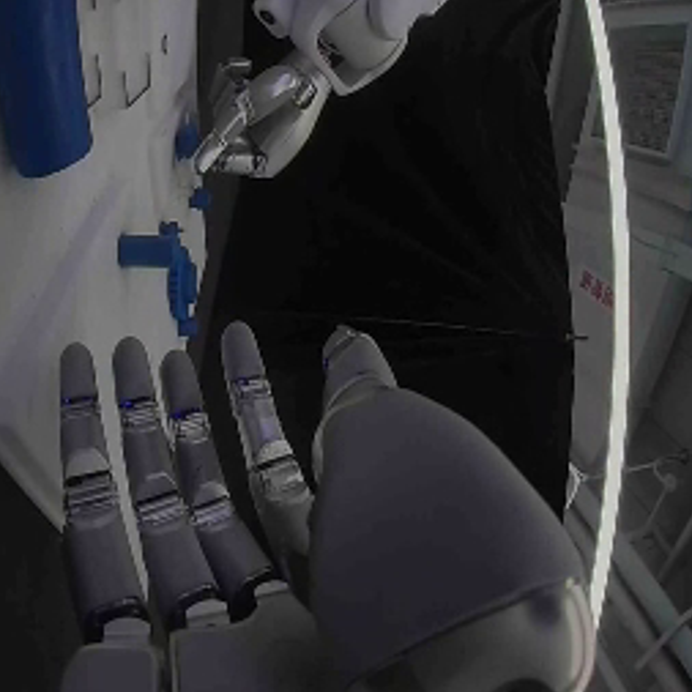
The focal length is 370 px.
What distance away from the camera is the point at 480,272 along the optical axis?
106.8 centimetres

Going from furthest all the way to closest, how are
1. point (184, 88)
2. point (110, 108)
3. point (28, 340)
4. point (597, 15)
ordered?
1. point (597, 15)
2. point (184, 88)
3. point (110, 108)
4. point (28, 340)

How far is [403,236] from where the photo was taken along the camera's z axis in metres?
0.96

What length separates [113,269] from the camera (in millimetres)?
174

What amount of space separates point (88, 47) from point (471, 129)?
111.1 cm

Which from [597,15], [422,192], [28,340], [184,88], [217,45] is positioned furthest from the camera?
[597,15]

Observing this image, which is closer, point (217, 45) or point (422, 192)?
point (217, 45)

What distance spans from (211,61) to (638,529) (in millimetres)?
3092

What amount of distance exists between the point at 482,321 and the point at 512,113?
0.60 meters

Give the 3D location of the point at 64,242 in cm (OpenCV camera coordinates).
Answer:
(-13.0, -4.0, 14.0)

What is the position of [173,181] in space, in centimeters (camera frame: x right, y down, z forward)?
(-14.8, -11.4, 28.8)

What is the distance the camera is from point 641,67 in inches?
69.59

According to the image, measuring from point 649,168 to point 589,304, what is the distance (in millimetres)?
948

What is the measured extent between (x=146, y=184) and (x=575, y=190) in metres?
3.20

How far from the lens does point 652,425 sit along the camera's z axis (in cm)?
201.5

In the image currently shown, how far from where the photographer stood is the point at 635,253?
1932 millimetres

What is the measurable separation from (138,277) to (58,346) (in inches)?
3.88

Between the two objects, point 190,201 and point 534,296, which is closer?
point 190,201

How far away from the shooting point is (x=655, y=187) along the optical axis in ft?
5.88

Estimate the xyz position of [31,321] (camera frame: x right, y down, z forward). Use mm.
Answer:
(-125, -9, 116)

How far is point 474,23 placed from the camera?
0.98 metres

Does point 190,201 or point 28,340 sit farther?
point 190,201

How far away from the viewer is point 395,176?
36.72 inches
